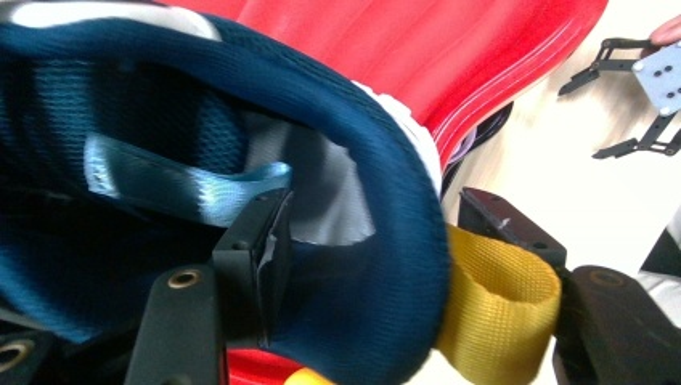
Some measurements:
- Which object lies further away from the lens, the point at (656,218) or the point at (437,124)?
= point at (656,218)
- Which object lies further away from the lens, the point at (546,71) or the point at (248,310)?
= point at (546,71)
